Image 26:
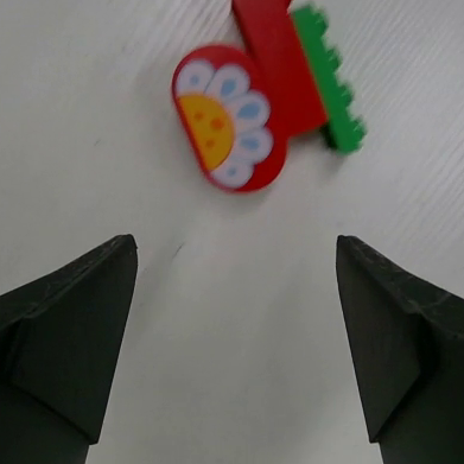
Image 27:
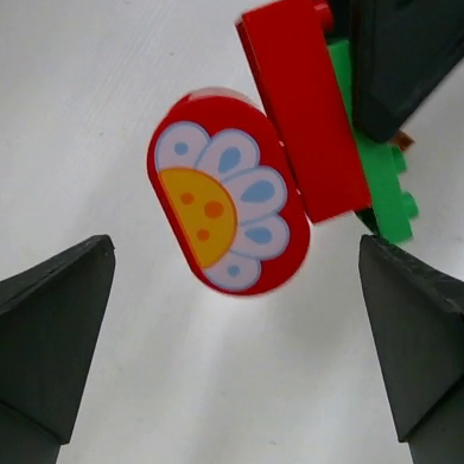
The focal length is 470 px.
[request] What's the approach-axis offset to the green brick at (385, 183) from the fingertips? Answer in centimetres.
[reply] 0.7 centimeters
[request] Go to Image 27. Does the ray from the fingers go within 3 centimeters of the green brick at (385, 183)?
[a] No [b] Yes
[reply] a
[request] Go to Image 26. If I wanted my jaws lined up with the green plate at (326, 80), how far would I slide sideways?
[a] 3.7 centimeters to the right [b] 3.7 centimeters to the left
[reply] a
